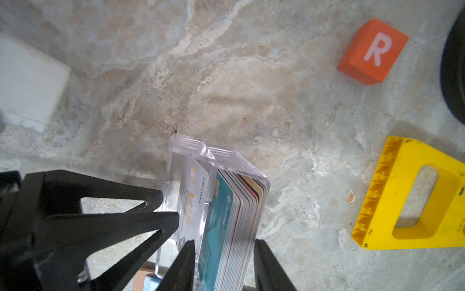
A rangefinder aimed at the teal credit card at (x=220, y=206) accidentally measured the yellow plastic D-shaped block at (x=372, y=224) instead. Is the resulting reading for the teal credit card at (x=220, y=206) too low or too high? too high
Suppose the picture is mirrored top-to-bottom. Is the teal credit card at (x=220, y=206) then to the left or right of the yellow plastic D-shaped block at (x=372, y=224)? left
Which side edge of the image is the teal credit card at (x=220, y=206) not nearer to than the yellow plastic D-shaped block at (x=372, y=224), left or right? right
